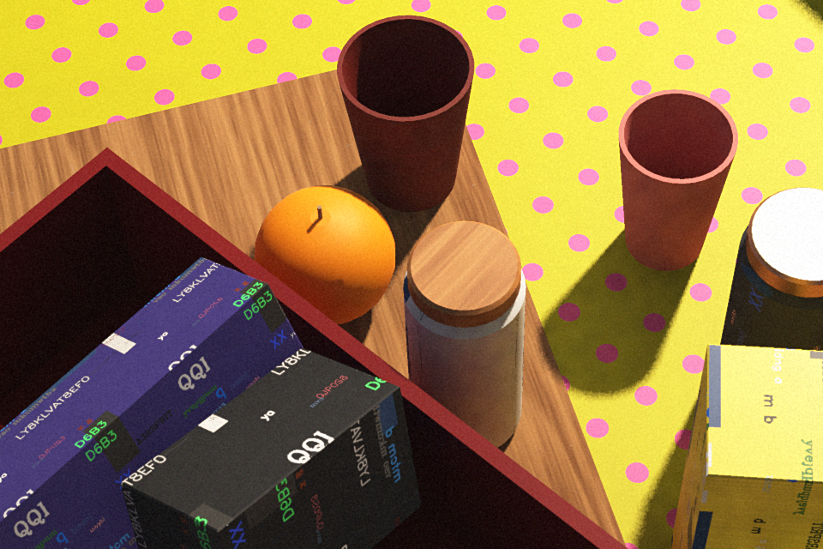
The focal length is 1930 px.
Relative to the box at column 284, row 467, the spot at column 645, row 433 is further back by 8.7 inches.
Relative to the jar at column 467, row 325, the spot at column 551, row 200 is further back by 8.4 inches.
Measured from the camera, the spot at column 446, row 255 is 38.7 inches away.
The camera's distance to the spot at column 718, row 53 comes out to 49.1 inches.
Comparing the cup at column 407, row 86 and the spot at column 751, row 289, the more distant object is the cup at column 407, row 86.
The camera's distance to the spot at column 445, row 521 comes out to 41.2 inches.
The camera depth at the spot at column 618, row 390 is 43.7 inches.
